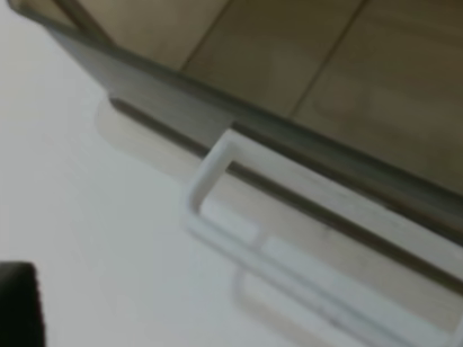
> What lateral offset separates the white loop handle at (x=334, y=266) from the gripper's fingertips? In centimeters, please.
right: 3.2 centimeters
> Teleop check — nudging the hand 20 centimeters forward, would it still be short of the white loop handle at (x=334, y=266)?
no
